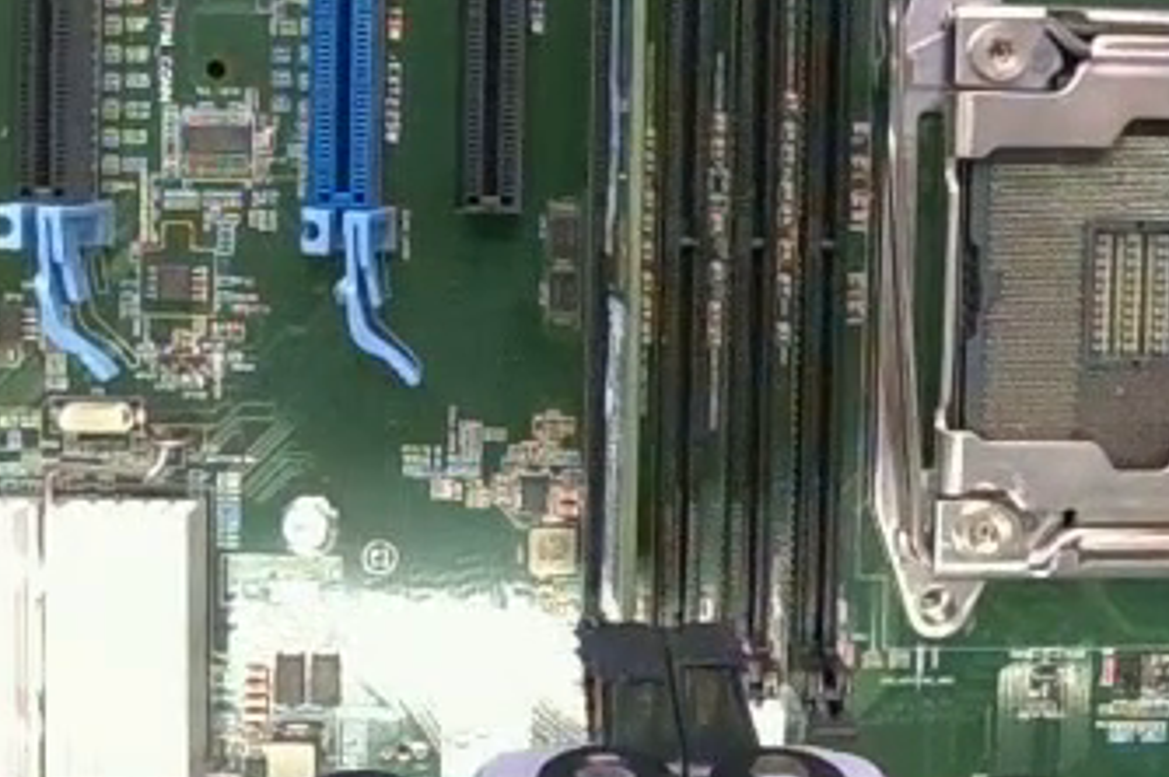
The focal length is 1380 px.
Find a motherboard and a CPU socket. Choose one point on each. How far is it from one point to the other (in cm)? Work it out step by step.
Motherboard: pixel (435, 26), depth ≈ 20.0 cm
CPU socket: pixel (1135, 204), depth ≈ 20.2 cm
Offset in the image plane ≈ 10.6 cm
Depth offset = 20.2 - 20.0 = 0.2 cm
Total distance = √(offset in the image plane² + depth offset²) = √(10.6² + 0.2²) = 10.6 cm
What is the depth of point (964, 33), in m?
0.20
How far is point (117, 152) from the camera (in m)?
0.20
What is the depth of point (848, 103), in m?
0.20
